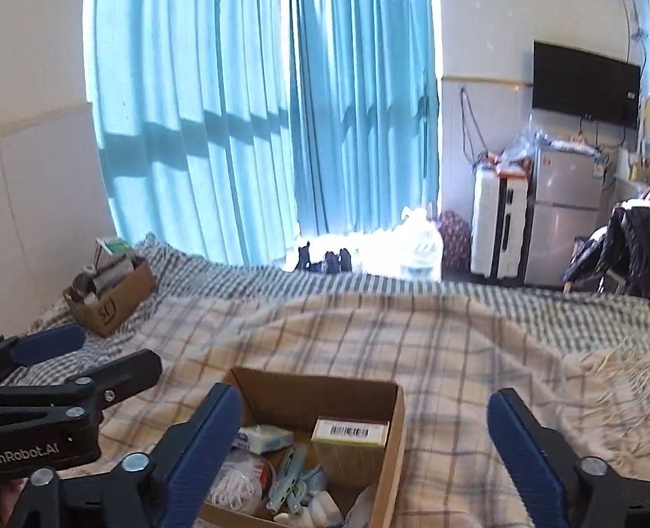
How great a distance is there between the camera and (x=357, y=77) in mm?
2255

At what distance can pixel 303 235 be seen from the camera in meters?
2.88

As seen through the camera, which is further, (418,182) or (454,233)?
(418,182)

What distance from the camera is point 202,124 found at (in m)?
1.47

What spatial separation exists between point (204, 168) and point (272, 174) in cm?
72.5

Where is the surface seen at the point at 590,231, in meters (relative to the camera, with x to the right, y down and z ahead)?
(1.605, -0.229, 1.797)

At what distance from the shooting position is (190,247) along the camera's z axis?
1486mm

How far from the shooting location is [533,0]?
62.26 inches

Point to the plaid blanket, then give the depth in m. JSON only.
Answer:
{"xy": [485, 367], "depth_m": 0.488}

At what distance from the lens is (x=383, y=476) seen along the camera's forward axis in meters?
0.28

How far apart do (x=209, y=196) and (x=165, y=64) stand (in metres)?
0.64

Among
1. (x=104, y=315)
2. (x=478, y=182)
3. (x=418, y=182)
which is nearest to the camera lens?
(x=104, y=315)

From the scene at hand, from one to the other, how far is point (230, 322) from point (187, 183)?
36.66 inches

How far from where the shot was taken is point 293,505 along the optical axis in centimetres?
31.5

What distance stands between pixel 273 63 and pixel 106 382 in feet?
7.62

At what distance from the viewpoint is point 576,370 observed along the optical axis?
412mm

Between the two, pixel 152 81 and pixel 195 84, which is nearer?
pixel 152 81

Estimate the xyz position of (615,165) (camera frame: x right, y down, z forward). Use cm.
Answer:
(197.9, -73.9, 187.7)
